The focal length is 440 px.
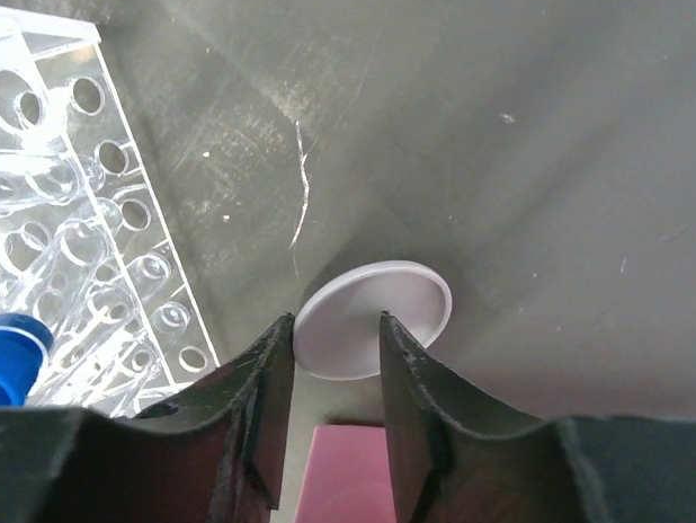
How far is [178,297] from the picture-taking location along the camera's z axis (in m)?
0.156

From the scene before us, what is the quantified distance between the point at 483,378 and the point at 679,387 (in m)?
0.068

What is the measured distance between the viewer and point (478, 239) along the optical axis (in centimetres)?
14.1

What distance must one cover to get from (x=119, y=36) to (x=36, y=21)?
0.96 inches

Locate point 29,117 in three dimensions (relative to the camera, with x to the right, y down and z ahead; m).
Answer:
(-0.088, -0.040, 0.121)

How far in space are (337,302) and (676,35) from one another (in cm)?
11.8

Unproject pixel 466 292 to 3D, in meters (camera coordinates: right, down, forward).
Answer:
(0.040, 0.010, 0.149)

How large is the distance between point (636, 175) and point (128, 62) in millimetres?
155

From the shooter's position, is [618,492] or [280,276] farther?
[280,276]

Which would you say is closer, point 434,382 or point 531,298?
point 434,382

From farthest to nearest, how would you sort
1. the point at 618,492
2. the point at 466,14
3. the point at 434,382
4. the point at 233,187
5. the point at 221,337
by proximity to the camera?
the point at 221,337 > the point at 233,187 > the point at 466,14 > the point at 434,382 > the point at 618,492

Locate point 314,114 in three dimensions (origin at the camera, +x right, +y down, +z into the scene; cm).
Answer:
(-1.0, -4.4, 13.2)

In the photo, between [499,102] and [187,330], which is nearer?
[499,102]

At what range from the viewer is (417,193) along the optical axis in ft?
0.451

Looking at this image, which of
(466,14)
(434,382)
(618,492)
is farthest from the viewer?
(466,14)

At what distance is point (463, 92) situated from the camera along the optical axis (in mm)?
125

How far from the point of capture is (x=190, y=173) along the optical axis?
0.143 meters

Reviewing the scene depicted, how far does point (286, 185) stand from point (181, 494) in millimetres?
105

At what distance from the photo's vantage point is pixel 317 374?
152mm

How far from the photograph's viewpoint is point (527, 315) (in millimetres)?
150

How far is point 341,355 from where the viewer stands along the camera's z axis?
15.2cm

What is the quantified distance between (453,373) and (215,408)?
49mm

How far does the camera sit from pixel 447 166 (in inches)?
5.25
